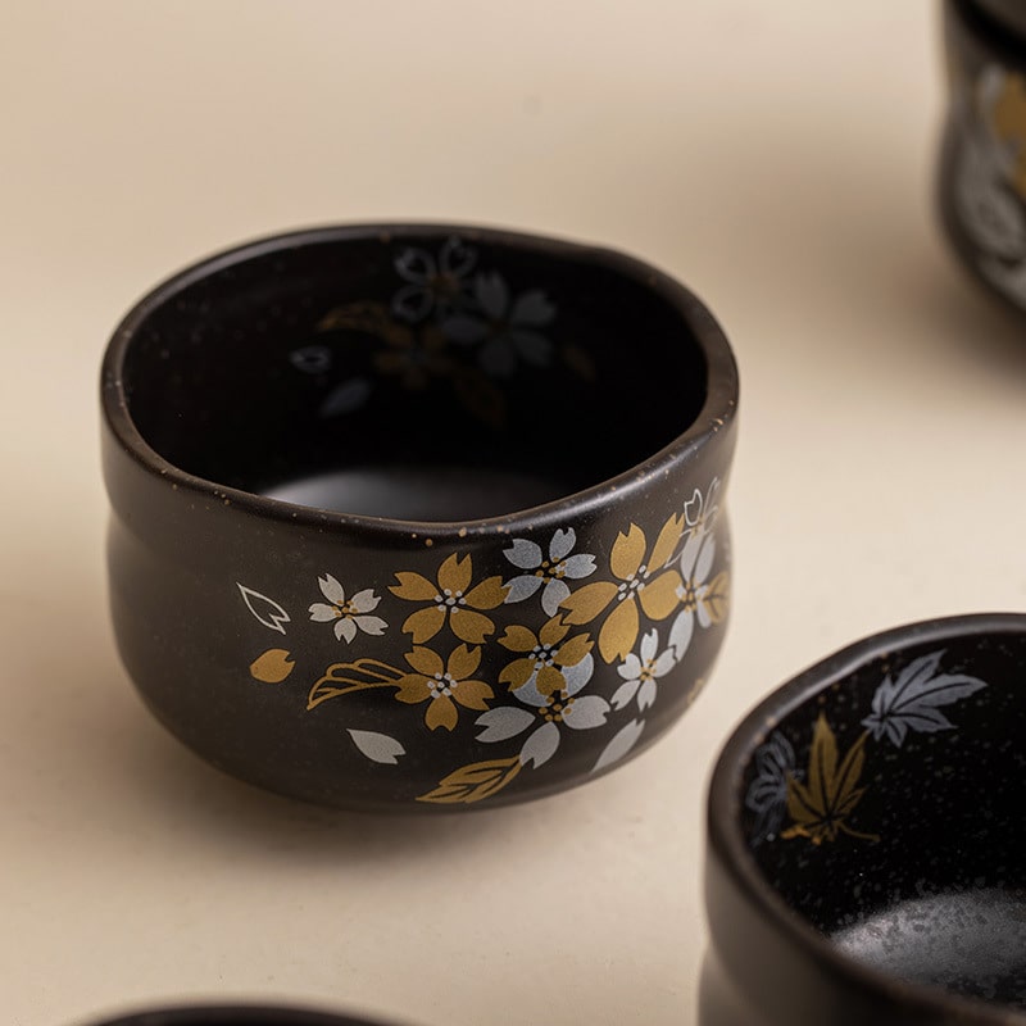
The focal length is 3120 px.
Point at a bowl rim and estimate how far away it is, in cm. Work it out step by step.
Location: (434, 530)
Opposite edges: (100, 381), (736, 381)
Apparent span = 736 - 100 = 636 px
Physical span ~ 12.1 cm
Distance from the camera = focal length * physical span / apparent span = 3120 * 12.1 / 636 = 59.4 cm
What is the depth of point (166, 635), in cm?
58.2
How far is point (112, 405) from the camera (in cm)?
58.8
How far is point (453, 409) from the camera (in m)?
0.69
